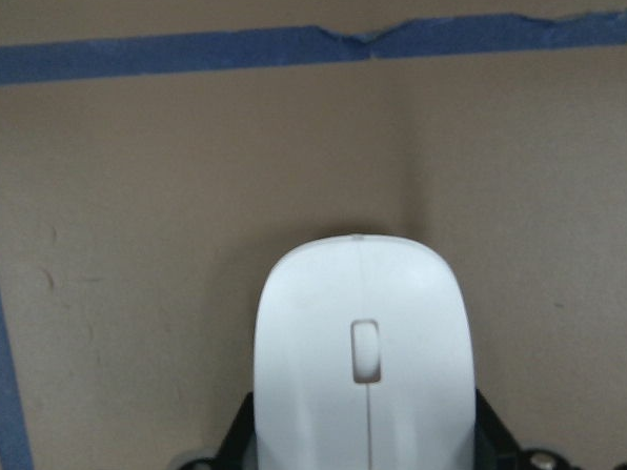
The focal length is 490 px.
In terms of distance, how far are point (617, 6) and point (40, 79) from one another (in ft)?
0.527

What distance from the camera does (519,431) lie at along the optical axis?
6.16 inches

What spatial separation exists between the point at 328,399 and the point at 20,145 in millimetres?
110

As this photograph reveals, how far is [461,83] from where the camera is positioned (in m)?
0.137

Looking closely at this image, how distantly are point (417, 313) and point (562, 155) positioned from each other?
6.4cm

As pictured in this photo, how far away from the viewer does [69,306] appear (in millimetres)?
147

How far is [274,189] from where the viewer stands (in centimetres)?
14.1

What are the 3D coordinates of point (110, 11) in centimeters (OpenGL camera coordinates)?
(-5.4, 6.0, -13.2)

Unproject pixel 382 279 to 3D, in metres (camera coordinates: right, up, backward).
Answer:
(0.018, -0.012, -0.129)

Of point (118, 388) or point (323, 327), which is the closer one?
point (323, 327)

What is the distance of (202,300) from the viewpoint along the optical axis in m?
0.147

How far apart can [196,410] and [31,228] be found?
7.3cm

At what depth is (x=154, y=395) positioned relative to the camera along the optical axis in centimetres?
15.2

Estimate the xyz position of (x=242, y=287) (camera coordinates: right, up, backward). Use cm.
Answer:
(-2.1, -1.6, -14.6)

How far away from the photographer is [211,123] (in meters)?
0.138

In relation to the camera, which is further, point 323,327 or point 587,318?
point 587,318

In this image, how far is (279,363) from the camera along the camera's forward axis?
5.00 inches

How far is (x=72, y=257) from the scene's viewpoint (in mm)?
144

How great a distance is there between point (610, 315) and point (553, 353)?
0.069ft

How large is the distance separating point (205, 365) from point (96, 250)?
0.047 metres

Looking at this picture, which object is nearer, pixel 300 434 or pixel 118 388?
pixel 300 434
